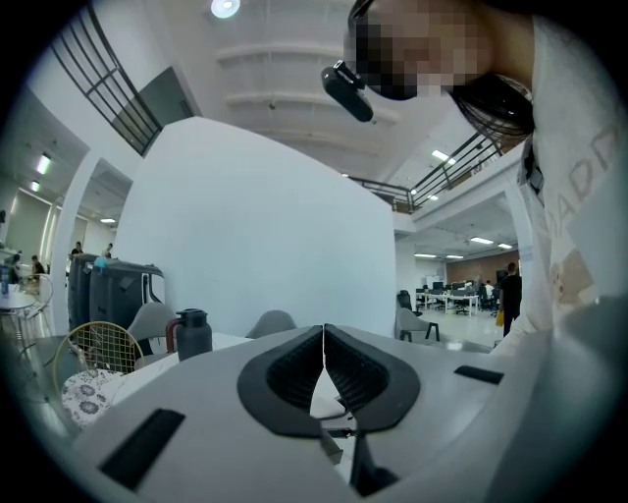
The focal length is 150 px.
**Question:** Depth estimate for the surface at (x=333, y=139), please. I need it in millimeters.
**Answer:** 3977 mm

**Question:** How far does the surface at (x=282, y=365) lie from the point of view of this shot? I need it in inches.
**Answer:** 2.5 in

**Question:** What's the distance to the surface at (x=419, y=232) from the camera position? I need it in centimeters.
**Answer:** 342.4 cm

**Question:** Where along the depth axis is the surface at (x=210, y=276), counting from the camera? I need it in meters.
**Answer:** 1.205 m

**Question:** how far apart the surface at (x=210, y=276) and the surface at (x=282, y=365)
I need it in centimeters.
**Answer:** 152.7 cm

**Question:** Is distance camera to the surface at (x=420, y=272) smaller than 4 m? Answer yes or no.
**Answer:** no

